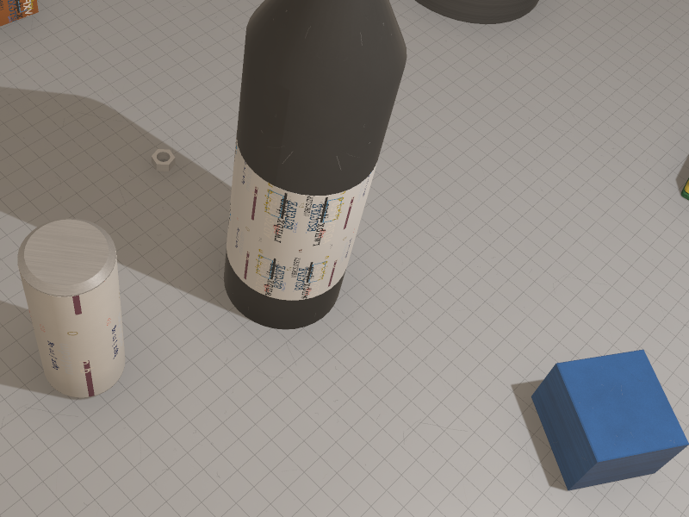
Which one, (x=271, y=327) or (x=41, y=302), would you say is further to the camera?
(x=271, y=327)

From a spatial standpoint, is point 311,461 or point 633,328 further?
point 633,328

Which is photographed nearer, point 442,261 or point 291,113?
point 291,113

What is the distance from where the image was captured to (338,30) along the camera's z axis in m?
0.43

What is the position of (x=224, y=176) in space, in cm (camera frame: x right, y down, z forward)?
(-9.7, -6.6, 71.0)

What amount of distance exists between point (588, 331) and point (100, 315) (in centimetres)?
37.3

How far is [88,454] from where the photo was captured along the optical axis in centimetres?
56.2

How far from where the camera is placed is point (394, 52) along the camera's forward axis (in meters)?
0.46

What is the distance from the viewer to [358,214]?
1.842 feet

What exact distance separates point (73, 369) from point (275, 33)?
0.810 ft

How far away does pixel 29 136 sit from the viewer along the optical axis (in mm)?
701

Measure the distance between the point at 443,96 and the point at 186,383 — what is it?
36.9 cm

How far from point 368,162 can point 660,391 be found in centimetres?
26.2

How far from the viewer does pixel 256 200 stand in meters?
0.53

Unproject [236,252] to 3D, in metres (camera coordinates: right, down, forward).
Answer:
(-0.073, -0.004, 0.594)

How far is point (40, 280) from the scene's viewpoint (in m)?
0.48

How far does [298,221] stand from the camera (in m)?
0.53
